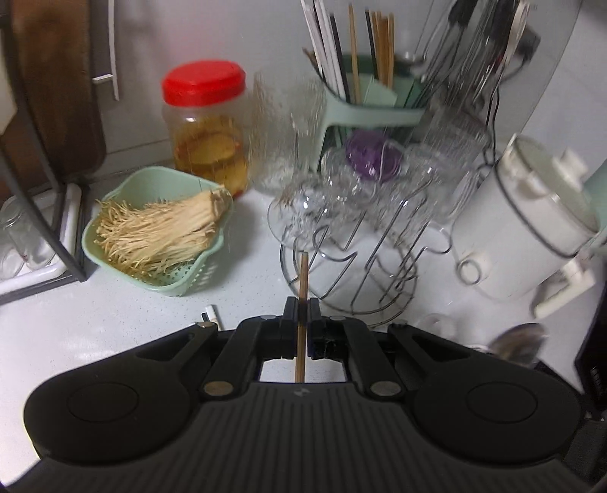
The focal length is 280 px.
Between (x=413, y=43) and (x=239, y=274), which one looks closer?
(x=239, y=274)

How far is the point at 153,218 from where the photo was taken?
0.243m

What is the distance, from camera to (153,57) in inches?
9.91

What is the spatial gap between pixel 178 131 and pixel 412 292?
32.2cm

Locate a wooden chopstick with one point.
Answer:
(302,280)

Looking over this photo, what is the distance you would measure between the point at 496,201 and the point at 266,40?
346 mm

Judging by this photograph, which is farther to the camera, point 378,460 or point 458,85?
point 458,85

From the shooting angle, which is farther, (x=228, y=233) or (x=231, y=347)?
(x=228, y=233)

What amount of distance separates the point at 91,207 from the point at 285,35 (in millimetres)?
350

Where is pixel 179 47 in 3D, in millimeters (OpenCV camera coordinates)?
(-146, -227, 257)

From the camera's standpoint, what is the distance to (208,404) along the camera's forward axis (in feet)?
0.172

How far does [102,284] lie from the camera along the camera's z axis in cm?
26.2

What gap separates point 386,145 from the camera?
26.1 cm

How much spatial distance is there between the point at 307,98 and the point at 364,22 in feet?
0.570

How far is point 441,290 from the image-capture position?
0.333 m

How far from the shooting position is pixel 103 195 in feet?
1.090

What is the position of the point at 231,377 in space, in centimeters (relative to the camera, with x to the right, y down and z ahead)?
(-1.8, 3.5, 6.4)

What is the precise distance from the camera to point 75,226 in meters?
0.275
